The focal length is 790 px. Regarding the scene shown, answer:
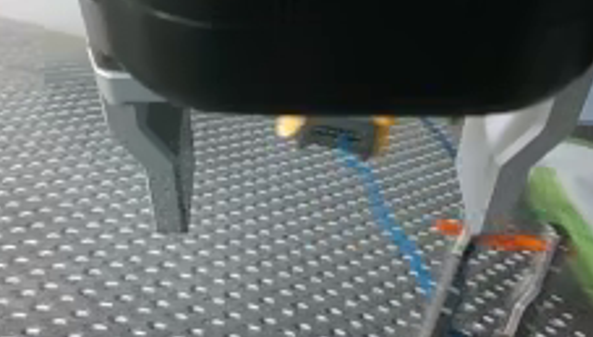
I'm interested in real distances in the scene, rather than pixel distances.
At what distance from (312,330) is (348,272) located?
76 mm

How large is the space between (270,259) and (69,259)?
0.124 metres

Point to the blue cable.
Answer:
(395, 231)

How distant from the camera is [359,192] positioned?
62.6cm

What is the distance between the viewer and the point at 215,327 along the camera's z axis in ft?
1.394

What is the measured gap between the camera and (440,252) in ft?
1.849

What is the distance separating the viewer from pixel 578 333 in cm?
50.7

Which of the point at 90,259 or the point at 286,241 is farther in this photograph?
the point at 286,241

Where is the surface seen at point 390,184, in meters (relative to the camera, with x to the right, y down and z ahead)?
(0.077, 0.013, 0.655)

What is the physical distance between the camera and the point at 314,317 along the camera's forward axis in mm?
454

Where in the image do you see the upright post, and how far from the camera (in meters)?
(432, 309), 0.232 meters

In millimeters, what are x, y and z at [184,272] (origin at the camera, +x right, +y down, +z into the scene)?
(-66, 61, 464)

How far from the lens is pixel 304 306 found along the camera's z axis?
1.517 feet

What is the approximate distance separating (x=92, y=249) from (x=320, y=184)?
0.703 ft

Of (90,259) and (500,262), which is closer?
(90,259)

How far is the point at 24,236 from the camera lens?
1.506 feet

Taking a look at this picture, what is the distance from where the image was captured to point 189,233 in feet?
1.657

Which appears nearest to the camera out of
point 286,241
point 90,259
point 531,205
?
point 90,259

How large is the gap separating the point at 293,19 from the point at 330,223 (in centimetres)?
48.5
